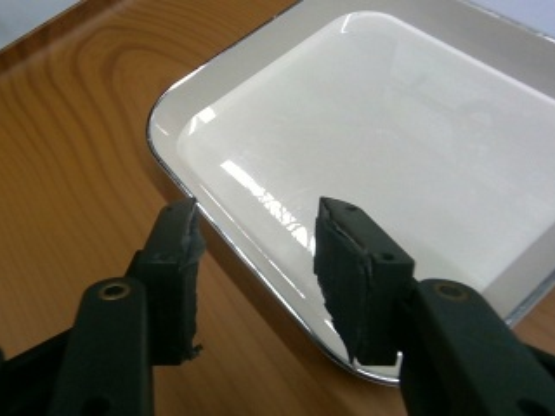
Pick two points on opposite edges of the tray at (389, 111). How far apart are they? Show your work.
True size ≈ 14.9 cm
Edge pixels: (259, 276), (538, 39)
Size in pixels = sqrt((538 - 259)^2 + (276 - 39)^2) = 366 px
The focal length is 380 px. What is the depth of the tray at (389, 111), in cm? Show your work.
Distance = focal length * true size / size in pixels = 380 * 14.9 / 366 = 15.5 cm
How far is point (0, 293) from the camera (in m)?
0.162
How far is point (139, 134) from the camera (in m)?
0.189
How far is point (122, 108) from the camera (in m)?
0.200
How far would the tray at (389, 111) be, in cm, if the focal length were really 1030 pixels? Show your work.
Distance = focal length * true size / size in pixels = 1030 * 14.9 / 366 = 41.9 cm
